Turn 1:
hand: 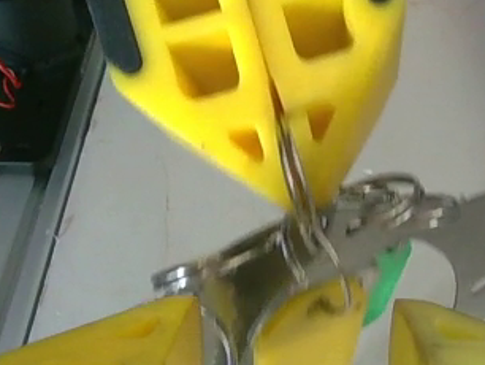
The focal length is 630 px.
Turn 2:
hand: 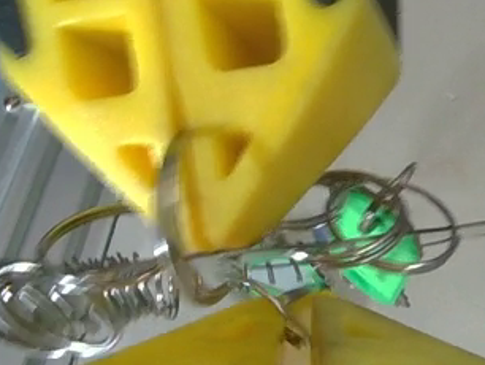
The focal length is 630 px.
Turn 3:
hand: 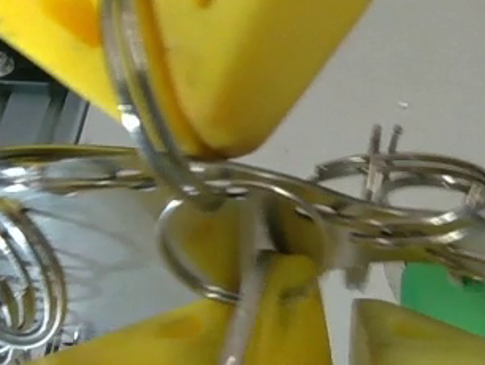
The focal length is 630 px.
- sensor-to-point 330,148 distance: 30.7 centimetres.
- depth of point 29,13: 5.5 centimetres.
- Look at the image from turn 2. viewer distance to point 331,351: 7.6 centimetres.
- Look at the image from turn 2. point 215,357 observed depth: 7.5 centimetres.
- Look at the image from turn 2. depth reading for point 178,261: 8.2 centimetres.
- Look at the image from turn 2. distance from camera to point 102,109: 8.1 centimetres.
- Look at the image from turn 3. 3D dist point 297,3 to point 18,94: 30.5 centimetres.
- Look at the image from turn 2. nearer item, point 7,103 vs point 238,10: Point 238,10.
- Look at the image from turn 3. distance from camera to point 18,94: 33.3 centimetres.
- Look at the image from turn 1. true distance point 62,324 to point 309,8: 23.9 centimetres.
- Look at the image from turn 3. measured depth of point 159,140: 5.5 centimetres.
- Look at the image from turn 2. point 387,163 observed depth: 31.5 centimetres.
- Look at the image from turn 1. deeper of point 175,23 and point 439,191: Point 439,191.
